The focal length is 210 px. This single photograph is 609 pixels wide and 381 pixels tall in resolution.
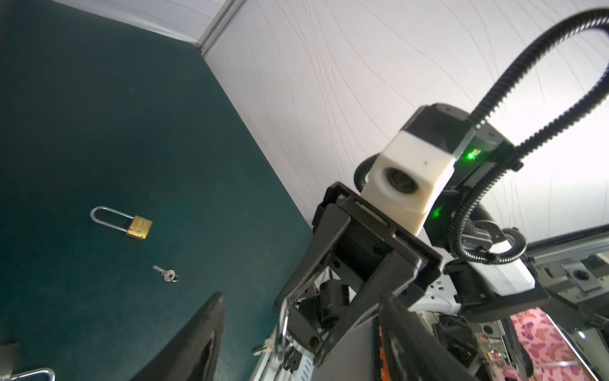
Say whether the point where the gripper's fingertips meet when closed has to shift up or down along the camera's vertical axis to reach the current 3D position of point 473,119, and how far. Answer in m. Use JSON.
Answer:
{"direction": "up", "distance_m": 0.084}

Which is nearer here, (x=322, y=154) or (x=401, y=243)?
(x=401, y=243)

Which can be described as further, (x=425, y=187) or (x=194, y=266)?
(x=194, y=266)

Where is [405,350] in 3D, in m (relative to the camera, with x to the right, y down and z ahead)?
(0.035, 0.053, 0.072)

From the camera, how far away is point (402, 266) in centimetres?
14.5

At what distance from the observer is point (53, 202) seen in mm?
273

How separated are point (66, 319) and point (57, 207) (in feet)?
0.42

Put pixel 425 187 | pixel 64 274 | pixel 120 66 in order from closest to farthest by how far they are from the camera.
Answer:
pixel 425 187
pixel 64 274
pixel 120 66

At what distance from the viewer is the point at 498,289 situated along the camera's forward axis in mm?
358

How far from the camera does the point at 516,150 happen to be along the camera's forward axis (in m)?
0.17

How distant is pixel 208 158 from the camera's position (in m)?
0.51

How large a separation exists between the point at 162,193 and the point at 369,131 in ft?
1.79

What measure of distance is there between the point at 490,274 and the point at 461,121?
0.38m

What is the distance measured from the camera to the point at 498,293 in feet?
1.20

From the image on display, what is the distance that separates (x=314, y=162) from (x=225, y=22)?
0.50 meters

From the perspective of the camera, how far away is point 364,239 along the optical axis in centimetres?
16.6

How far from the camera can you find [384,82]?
588 mm

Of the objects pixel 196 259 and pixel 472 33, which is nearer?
pixel 196 259

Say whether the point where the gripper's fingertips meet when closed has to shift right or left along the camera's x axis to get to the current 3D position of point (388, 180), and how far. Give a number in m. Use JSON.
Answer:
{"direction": "right", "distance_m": 0.054}

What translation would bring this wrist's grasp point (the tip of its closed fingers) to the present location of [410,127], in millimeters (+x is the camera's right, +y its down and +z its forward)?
(59, -78, 19)

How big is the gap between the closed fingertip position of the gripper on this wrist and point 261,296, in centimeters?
41.3

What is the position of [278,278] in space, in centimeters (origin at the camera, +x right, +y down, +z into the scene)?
(-5.5, 21.8, 51.9)

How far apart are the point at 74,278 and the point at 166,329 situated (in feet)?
0.42

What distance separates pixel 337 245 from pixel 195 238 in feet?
1.05

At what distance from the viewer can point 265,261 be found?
0.51m

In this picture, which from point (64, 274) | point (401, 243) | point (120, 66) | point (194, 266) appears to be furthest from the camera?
point (120, 66)

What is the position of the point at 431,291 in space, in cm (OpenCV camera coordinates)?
(24.4, 19.0, 39.9)
